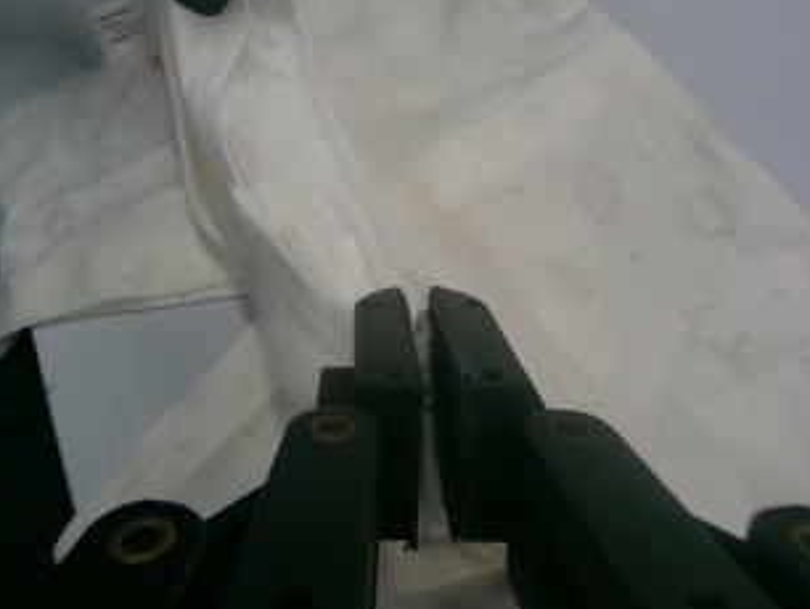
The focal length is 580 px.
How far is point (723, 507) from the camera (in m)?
0.151
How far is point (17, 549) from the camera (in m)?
0.202
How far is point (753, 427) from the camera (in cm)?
15.7
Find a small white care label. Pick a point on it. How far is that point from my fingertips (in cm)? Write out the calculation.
Where the fingertips would meet: pixel (409, 342), depth ≈ 11.2 cm
Small white care label: pixel (125, 25), depth ≈ 26.1 cm
Ahead = object depth - fingertip depth = 26.1 - 11.2 = 14.9 cm
Right of the fingertips ≈ -11.7 cm
Down from the fingertips ≈ -13.6 cm
Straight-line distance = √(ahead² + right² + down²) = √(14.9² + (-11.7)² + (-13.6)²) = 23.3 cm
